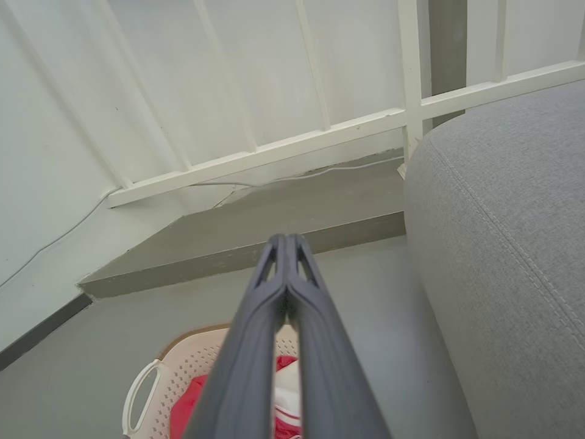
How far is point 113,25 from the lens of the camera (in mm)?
601

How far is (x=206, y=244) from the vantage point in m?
0.83

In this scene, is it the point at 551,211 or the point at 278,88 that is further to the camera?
the point at 278,88

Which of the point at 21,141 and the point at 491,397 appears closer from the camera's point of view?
the point at 491,397

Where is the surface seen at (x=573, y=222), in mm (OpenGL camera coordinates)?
(216, -3, -232)

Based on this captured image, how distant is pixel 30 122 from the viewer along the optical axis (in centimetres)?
67.4

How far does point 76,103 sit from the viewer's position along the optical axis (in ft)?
2.35

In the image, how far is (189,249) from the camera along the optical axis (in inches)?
32.86

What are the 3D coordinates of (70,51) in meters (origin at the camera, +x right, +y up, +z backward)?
(-0.553, 0.420, -0.690)

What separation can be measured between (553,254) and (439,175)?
0.18 meters

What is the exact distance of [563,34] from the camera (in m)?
0.73

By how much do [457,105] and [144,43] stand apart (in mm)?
857

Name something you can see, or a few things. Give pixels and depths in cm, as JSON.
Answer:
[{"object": "basket", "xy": [172, 372], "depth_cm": 48.9}]

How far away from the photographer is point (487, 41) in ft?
2.57

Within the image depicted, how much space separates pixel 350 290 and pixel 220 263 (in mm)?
353

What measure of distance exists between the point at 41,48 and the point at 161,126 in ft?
1.06

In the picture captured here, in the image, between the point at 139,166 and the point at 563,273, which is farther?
the point at 139,166

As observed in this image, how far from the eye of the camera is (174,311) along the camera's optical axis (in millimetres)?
755
